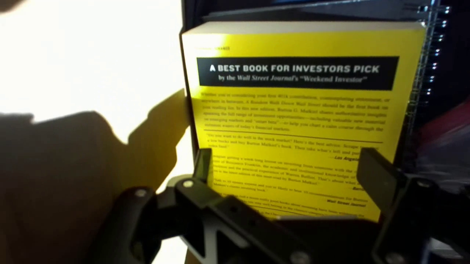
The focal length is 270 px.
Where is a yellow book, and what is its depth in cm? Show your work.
Position in the image: (301, 84)
Edge pixels: (194, 119), (403, 121)
Size in the image = √((403 − 194)² + (121 − 119)²) = 209 px
True size ≈ 13.7 cm
Distance = focal length × true size ÷ size in the image = 270 × 13.7 ÷ 209 = 17.7 cm
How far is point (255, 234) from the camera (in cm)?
7.9
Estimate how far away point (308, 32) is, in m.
0.153
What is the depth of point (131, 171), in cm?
12.7
